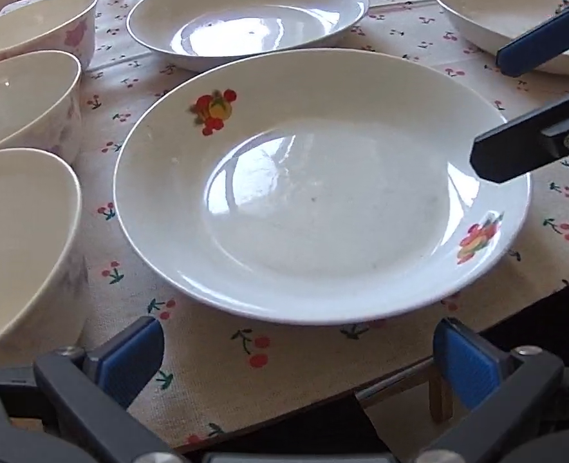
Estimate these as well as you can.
[request] The surface at [307, 159] — depth in mm?
[reply] It's 238 mm away.
[request] Tell me if the surface at [456, 361] is farther away than the surface at [319, 89].
[reply] No
[request] delta depth the surface at [543, 248] vs the surface at [540, 163] in mm?
[reply] Approximately 52 mm.
[request] Where along the depth axis is the surface at [62, 62], counting from the camera in mm?
[reply] Approximately 244 mm.
[request] Can you estimate how far the surface at [543, 248] is from the surface at [62, 62] in mm?
[reply] 271 mm or so.
[request] Could you estimate how far the surface at [238, 190] is from the camera in mm?
[reply] 224 mm from the camera.
[request] dist the surface at [238, 190] to the surface at [456, 361] in mm?
[reply] That's roughly 136 mm.
